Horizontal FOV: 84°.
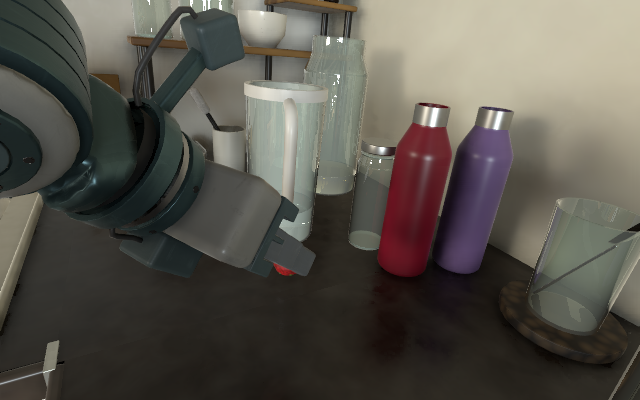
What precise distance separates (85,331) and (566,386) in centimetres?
49.2

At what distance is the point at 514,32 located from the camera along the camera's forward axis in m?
0.540

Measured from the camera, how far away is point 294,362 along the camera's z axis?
35.4cm

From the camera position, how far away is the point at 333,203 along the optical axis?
2.390 ft

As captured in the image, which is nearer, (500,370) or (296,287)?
(500,370)

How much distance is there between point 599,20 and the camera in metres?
0.446

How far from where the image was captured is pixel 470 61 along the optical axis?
612 millimetres

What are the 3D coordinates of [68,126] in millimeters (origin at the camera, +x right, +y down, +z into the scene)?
(-86, -25, 122)

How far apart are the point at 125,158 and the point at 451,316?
1.341ft

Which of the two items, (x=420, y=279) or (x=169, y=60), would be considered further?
(x=169, y=60)

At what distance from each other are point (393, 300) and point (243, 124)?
2.242 feet

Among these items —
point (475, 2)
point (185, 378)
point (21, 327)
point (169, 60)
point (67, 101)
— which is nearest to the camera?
point (67, 101)

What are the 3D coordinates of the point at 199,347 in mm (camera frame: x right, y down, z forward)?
(-122, 150, 361)

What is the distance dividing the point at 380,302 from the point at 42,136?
1.321 ft

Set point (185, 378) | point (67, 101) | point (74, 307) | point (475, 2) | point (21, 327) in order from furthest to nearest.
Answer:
point (475, 2) → point (74, 307) → point (21, 327) → point (185, 378) → point (67, 101)

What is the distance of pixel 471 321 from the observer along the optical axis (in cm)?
43.2

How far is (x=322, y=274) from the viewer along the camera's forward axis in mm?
496

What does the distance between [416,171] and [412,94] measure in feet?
1.167

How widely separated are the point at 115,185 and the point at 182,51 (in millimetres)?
797

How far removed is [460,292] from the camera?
0.485 meters

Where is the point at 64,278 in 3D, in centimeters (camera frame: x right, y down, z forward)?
(-31.8, 9.8, 44.2)

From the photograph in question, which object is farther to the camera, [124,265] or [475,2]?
[475,2]

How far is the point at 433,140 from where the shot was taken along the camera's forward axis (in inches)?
17.07
